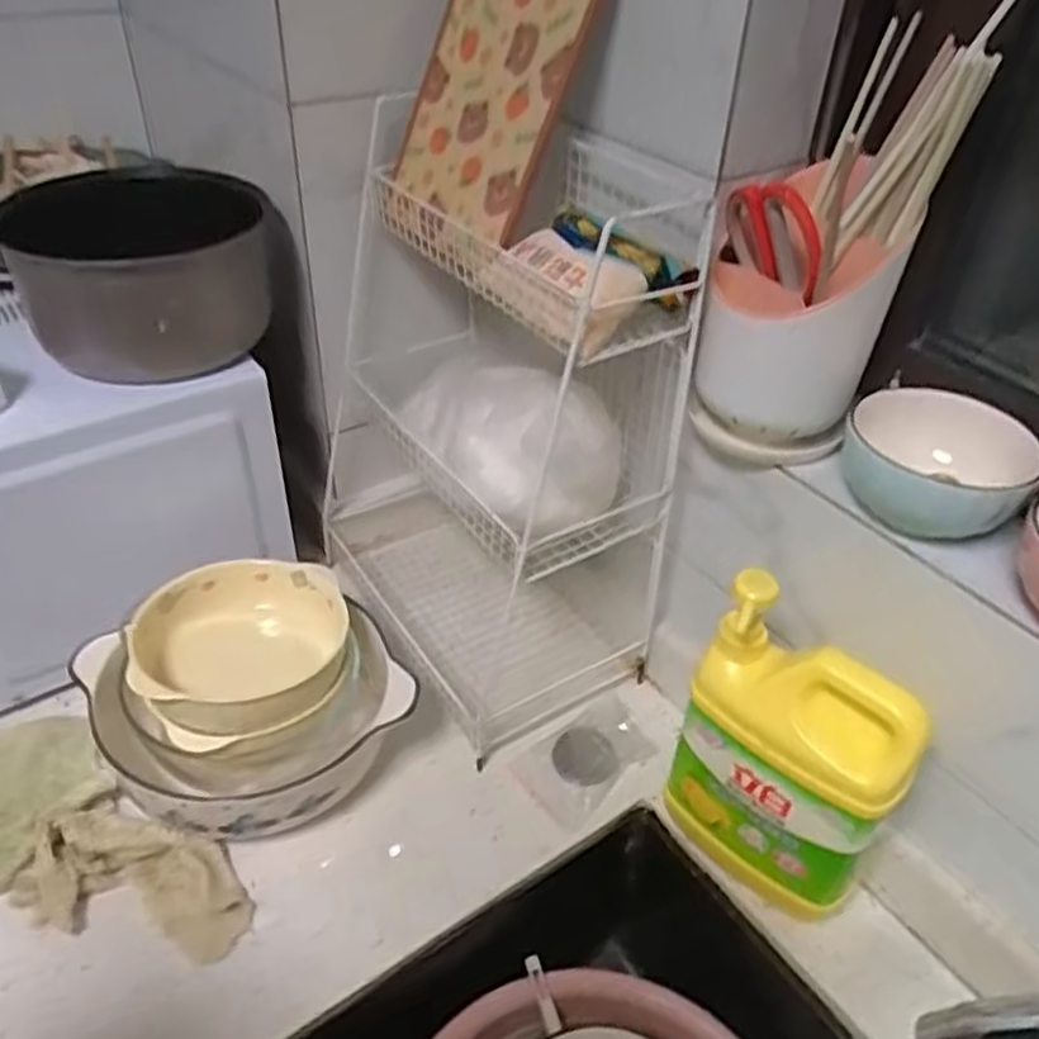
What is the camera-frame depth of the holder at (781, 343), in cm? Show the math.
Edge pixels: (707, 413), (920, 221)
Actual size parallel to the image plane ≈ 19.8 cm
Size in pixels = √((920 - 707)² + (413 - 221)²) = 287 px
Focal length ≈ 870 px
Depth = focal length × actual size / size in pixels = 870 × 19.8 / 287 = 60.0 cm
